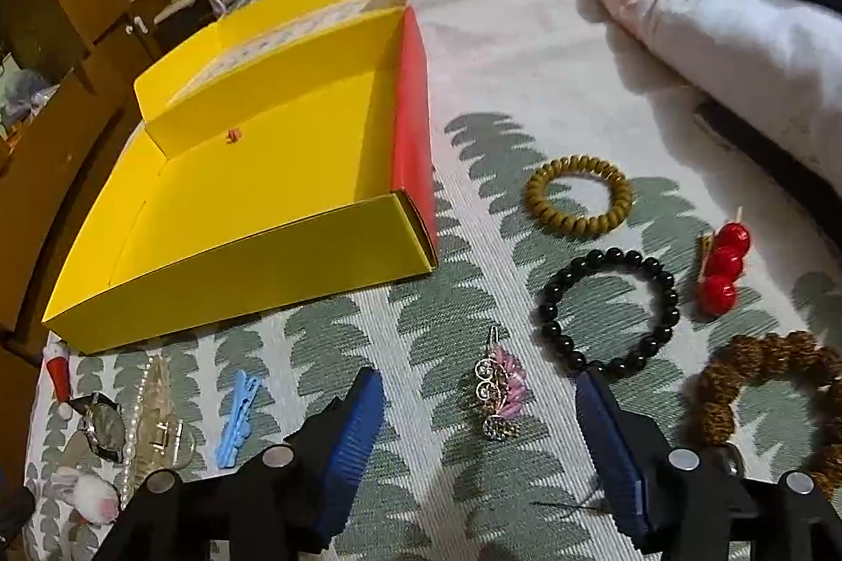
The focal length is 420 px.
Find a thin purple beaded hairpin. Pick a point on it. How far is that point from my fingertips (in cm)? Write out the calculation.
Where the fingertips would meet: pixel (480, 387), depth ~ 12.9 cm
Thin purple beaded hairpin: pixel (500, 388), depth ~ 17.7 cm
Ahead = object depth - fingertip depth = 17.7 - 12.9 = 4.8 cm
Right of the fingertips ~ 0.9 cm
Down from the fingertips ~ 1.4 cm
Distance = sqrt(ahead**2 + right**2 + down**2) = sqrt(4.8**2 + 0.9**2 + 1.4**2) = 5.1 cm
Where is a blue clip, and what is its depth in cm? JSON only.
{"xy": [235, 431], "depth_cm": 19.0}
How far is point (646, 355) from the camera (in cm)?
17.2
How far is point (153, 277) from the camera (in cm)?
18.1
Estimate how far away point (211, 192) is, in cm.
30.6
